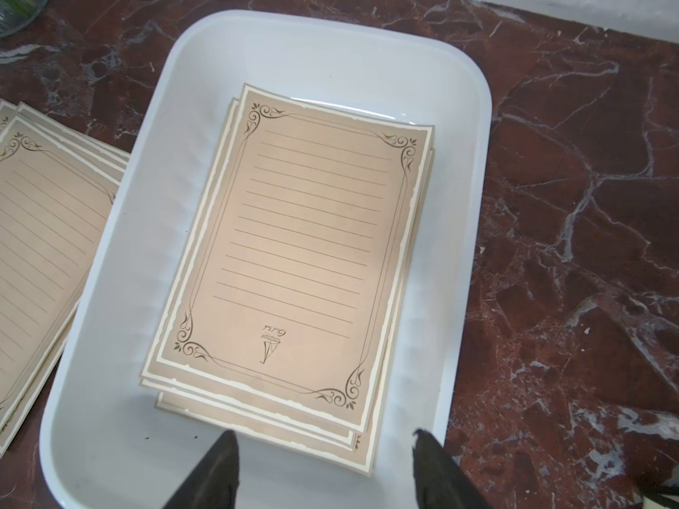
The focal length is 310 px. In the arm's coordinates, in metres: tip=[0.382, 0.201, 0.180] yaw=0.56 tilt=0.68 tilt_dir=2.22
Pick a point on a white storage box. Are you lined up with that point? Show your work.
White storage box: pixel (122, 451)
Spot straight below the gripper: (339, 379)
Gap right in the image: about -0.164 m
Gap up in the image: about -0.049 m
Image right, in the arm's axes = (cos(yaw), sin(yaw)) = (cos(0.56), sin(0.56)) = (0.847, 0.531)
Image up, in the arm's axes = (-sin(yaw), cos(yaw)) = (-0.531, 0.847)
Move = gap right * image right + gap up * image up = -0.164 * (0.847, 0.531) + (-0.049) * (-0.531, 0.847) = (-0.113, -0.129) m
New position = tip + move = (0.382, 0.201) + (-0.113, -0.129) = (0.269, 0.072) m
Length of the move = sqrt((-0.113)^2 + (-0.129)^2) = 0.171 m
Lined up (within 0.02 m)? 0.171 >= 0.02, so no
